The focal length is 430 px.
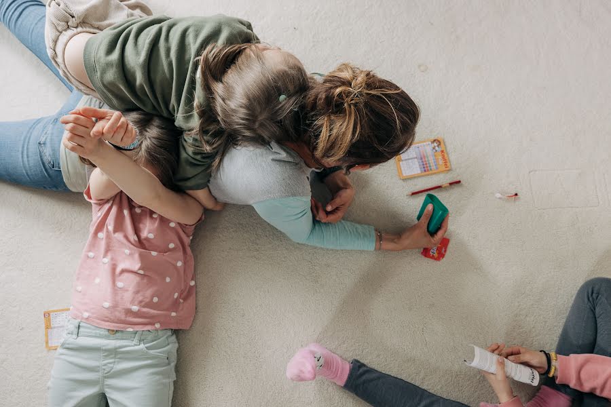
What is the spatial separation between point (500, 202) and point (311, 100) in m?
0.95

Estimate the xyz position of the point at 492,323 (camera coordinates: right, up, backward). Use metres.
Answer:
(0.64, -0.42, -1.47)

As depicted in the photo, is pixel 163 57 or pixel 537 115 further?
pixel 537 115

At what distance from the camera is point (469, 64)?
163 cm

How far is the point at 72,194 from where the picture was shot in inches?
58.5

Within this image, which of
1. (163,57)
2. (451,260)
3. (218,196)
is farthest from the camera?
(451,260)

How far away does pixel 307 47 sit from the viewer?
1.62m

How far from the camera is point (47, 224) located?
1462mm

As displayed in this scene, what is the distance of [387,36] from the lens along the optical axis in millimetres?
1640

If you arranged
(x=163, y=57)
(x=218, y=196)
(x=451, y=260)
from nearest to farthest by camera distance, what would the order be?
(x=163, y=57) < (x=218, y=196) < (x=451, y=260)

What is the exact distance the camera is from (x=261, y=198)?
1.05m

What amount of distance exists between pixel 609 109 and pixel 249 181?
1440 mm

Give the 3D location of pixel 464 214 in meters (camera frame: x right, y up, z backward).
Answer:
(0.57, -0.04, -1.53)

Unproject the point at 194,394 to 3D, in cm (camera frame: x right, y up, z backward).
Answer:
(-36, -62, -140)

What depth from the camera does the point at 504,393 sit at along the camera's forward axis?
132cm

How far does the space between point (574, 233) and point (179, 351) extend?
1.43m

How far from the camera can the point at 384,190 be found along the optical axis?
1.54 meters

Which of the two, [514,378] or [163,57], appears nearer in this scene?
[163,57]

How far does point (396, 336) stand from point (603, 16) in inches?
59.1

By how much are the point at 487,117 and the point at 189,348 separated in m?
1.34

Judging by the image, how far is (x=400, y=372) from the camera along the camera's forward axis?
1437mm

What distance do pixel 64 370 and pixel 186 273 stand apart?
0.43 m

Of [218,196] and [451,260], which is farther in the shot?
[451,260]
